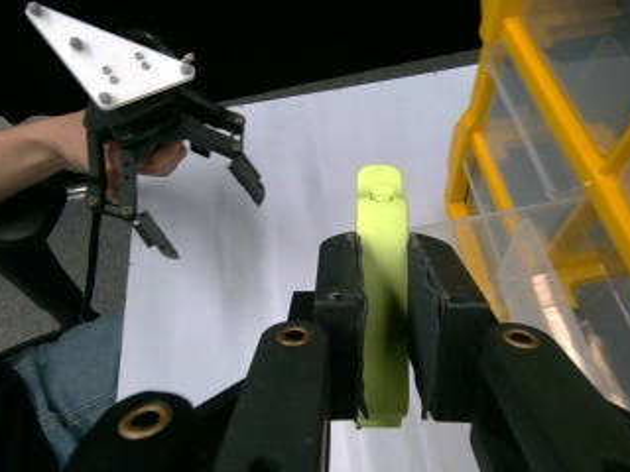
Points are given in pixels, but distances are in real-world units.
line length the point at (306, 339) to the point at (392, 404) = 0.030 m
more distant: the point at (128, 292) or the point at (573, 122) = the point at (128, 292)
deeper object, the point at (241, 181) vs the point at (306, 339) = the point at (241, 181)
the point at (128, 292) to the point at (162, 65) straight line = 0.238 m
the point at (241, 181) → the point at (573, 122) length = 0.237 m
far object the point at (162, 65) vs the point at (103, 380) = the point at (103, 380)
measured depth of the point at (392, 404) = 0.084 m
